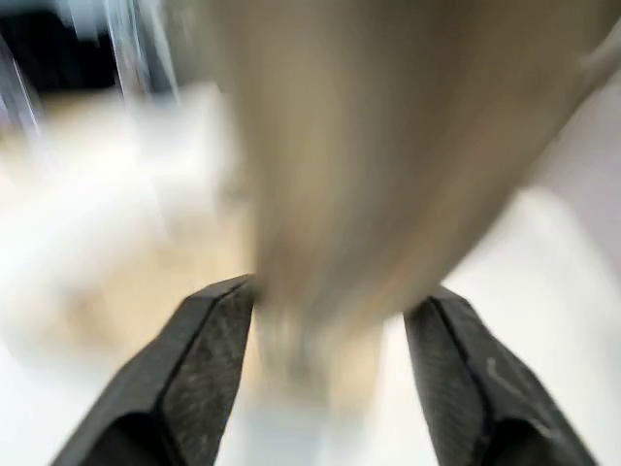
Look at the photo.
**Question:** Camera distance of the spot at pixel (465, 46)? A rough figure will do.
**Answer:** 5 centimeters

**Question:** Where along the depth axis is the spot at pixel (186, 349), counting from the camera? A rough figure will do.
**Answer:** 6 centimeters

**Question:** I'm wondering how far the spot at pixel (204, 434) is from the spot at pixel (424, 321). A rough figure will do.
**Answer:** 6 centimeters

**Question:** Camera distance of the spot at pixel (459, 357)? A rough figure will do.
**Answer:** 6 centimeters

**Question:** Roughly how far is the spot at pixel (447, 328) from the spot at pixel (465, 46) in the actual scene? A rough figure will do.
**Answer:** 5 centimeters

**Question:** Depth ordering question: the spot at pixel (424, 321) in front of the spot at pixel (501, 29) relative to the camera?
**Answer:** no

